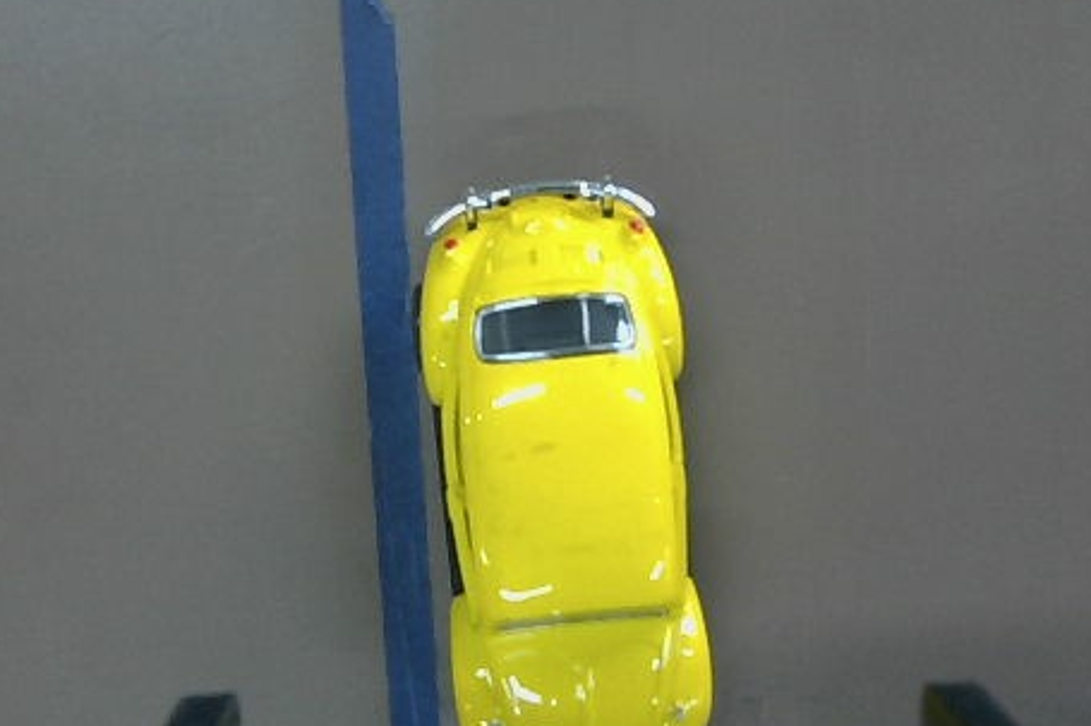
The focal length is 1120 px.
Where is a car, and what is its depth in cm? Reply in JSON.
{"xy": [547, 298], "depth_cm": 18.8}
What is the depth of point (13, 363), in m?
0.218
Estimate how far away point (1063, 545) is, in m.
0.218
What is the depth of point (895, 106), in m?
0.209
